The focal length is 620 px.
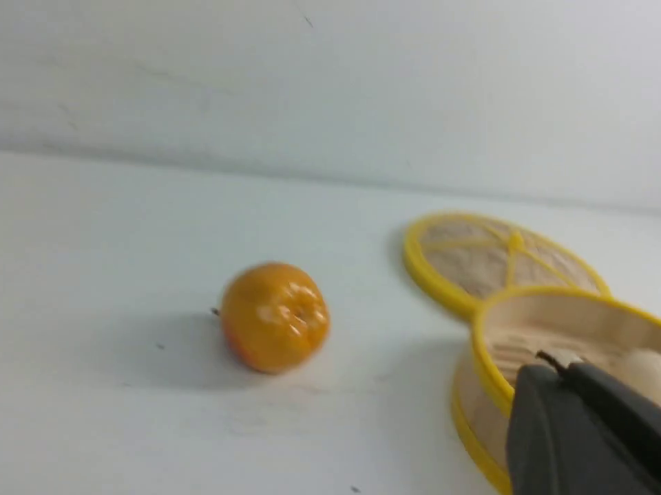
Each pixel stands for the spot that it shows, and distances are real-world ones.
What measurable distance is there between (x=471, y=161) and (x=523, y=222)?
0.355 feet

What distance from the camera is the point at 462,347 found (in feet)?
1.814

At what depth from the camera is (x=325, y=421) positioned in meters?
0.435

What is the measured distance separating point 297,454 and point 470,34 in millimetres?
537

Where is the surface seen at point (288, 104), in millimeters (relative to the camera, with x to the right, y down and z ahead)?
(-49, -168, 727)

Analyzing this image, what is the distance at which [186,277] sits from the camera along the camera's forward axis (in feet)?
1.803

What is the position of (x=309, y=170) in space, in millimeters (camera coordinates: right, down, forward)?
(-27, -98, 783)

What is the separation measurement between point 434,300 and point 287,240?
0.539ft

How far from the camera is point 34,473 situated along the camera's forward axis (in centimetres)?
34.9

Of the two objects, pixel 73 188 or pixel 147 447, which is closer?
pixel 147 447

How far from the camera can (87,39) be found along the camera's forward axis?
2.089 ft

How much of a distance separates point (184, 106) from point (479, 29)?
1.152 ft

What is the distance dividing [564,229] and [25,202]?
2.187ft

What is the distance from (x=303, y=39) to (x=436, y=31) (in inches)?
6.10

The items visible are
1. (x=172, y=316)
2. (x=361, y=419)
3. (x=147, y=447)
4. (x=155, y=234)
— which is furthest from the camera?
(x=155, y=234)

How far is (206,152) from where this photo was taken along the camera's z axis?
0.738m

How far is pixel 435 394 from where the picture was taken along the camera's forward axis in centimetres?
48.8

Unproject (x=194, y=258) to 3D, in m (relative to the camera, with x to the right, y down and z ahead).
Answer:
(-0.127, 0.011, 0.579)

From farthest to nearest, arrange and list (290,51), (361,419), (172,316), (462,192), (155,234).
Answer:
(462,192)
(290,51)
(155,234)
(172,316)
(361,419)

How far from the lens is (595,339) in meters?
0.533

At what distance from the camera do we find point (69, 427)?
15.00 inches

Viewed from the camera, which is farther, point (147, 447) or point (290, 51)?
point (290, 51)

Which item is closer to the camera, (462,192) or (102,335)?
(102,335)
